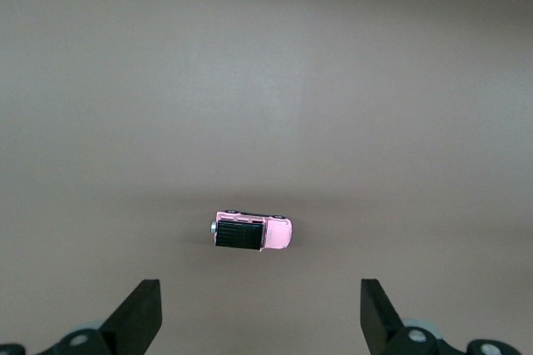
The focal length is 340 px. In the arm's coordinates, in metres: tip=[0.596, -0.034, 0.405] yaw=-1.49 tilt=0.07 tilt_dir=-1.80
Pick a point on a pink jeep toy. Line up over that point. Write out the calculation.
Pink jeep toy: at (241, 230)
Spot straight below the gripper: (259, 167)
Offset right in the picture ≈ -0.031 m
Offset up in the picture ≈ -0.090 m
Picture right, in the arm's axes = (cos(yaw), sin(yaw)) = (cos(-1.49), sin(-1.49)) = (0.081, -0.997)
Picture up, in the arm's axes = (-sin(yaw), cos(yaw)) = (0.997, 0.081)
Move = offset right × picture right + offset up × picture up = -0.031 × (0.081, -0.997) + (-0.090) × (0.997, 0.081) = (-0.092, 0.024) m
Goal = tip + move = (0.596, -0.034) + (-0.092, 0.024) = (0.504, -0.010) m
Length of the move = √((-0.092)² + 0.024²) = 0.095 m
Lined up to begin with (within 0.02 m)? 0.095 ≥ 0.02, so no
